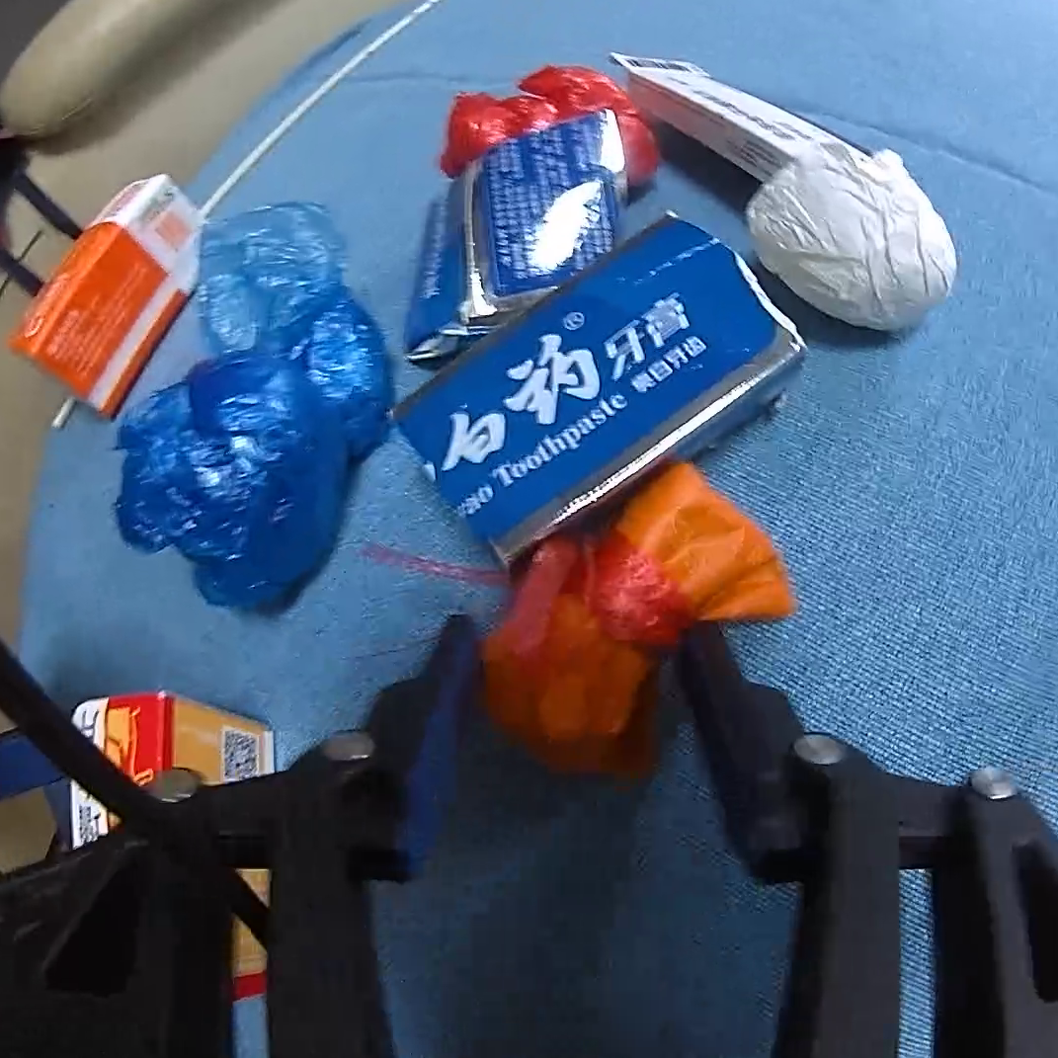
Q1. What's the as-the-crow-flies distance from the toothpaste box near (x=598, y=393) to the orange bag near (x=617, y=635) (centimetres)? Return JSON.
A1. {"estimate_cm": 4.9}

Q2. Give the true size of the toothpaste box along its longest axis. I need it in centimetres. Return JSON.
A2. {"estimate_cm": 8.2}

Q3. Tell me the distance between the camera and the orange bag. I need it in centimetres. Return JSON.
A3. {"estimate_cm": 10.9}

